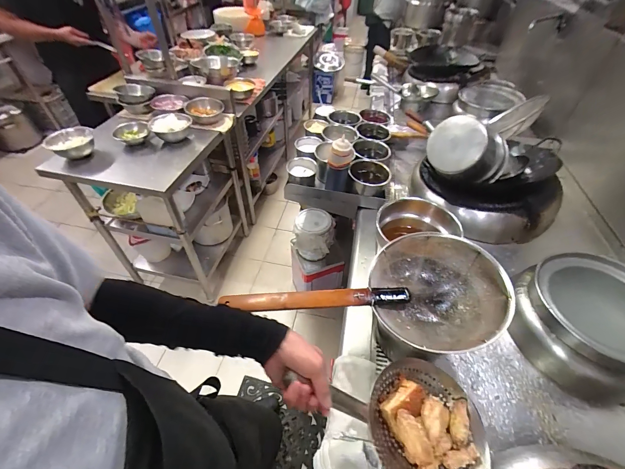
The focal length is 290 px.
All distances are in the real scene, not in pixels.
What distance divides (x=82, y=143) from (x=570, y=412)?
176.0 centimetres

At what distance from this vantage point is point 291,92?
2.619 m

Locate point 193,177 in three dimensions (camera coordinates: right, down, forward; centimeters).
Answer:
(-64.2, -30.9, 157.2)

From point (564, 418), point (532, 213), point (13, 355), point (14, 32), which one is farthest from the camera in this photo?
point (14, 32)

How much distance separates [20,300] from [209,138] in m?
1.275

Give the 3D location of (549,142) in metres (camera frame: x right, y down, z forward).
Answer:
(1.111, -0.430, 1.362)

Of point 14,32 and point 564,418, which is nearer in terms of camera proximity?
point 564,418

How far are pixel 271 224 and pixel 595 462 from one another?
1.880 metres

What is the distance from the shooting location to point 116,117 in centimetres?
139.3

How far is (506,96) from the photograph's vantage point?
57.82 inches

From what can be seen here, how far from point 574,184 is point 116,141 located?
2.095 m

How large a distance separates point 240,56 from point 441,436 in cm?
216.6

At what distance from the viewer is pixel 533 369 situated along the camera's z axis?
75.9cm

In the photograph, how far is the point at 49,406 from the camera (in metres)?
0.181

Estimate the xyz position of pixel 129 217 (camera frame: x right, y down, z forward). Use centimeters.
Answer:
(-83.0, -7.8, 131.7)

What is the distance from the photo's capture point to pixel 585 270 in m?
0.765

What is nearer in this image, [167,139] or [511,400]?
[511,400]

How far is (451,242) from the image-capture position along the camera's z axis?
2.383 ft

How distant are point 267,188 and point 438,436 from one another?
2.005 metres

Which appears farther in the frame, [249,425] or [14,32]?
[14,32]

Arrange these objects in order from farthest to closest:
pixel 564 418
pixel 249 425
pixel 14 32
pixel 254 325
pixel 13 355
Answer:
pixel 14 32 → pixel 564 418 → pixel 249 425 → pixel 254 325 → pixel 13 355

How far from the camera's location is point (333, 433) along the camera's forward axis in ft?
2.055

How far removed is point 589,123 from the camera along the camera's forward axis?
1284mm
